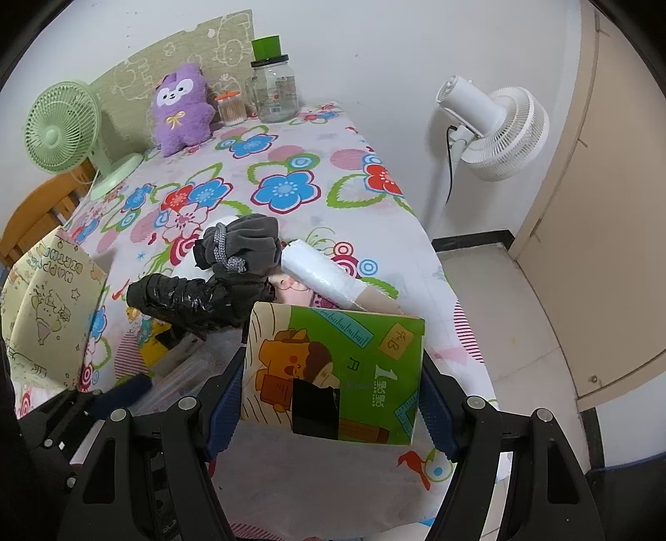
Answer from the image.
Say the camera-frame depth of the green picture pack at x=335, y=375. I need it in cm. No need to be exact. about 9 cm
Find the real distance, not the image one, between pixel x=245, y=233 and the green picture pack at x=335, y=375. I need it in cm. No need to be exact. about 11 cm
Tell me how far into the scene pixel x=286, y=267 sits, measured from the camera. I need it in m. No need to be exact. about 0.18 m
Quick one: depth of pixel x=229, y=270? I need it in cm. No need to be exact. about 16 cm
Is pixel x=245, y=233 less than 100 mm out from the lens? no
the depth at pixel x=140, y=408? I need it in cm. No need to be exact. about 13 cm
